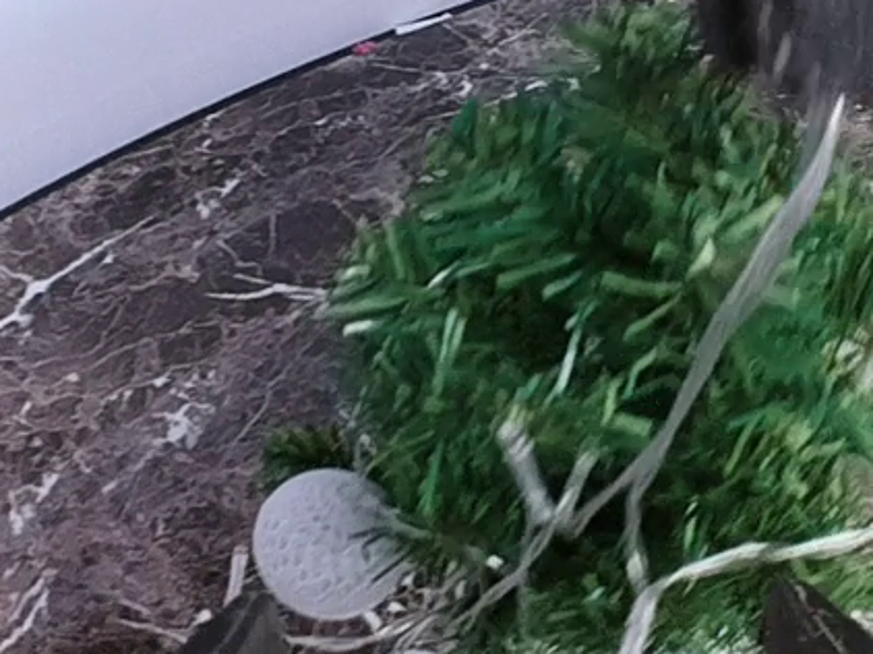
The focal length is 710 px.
Query: With x increasing toward the image's left edge, which of the white ball at (x=325, y=566) or the foliage at (x=559, y=259) has the larger x?
Result: the white ball
Query: Would a leftward swipe starting at the white ball at (x=325, y=566), as seen by the camera, head toward the foliage at (x=559, y=259)?
Result: no
